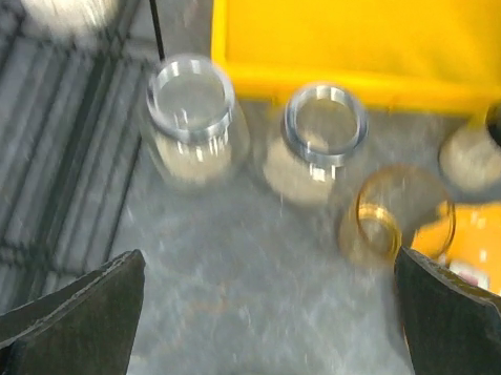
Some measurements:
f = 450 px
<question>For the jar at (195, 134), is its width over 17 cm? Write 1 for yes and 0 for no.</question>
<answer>0</answer>
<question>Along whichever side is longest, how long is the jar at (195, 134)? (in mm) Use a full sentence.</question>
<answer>Along its longest axis, the jar at (195, 134) measures 114 mm.</answer>
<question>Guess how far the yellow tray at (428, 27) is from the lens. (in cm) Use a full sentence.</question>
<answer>Along the camera's viewing axis, the yellow tray at (428, 27) is 52.4 cm out.</answer>
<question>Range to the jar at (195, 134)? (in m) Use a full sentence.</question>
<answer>The camera sees the jar at (195, 134) at a depth of 0.337 m.</answer>
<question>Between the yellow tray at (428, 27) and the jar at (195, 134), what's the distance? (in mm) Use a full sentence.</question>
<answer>In the real scene, the yellow tray at (428, 27) and the jar at (195, 134) are separated by 339 mm, point to point.</answer>
